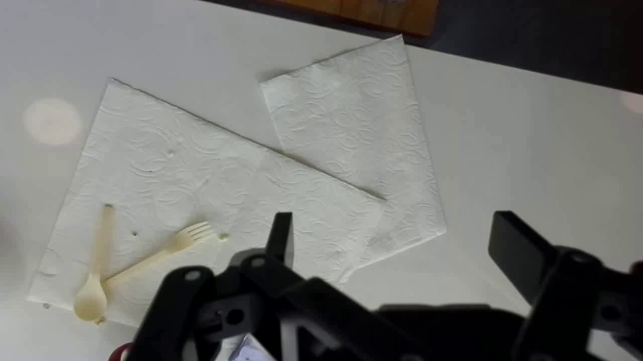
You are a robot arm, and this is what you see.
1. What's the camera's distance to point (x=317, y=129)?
Around 452 mm.
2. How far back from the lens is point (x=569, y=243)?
Around 585 mm.
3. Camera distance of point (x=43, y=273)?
Around 431 mm.
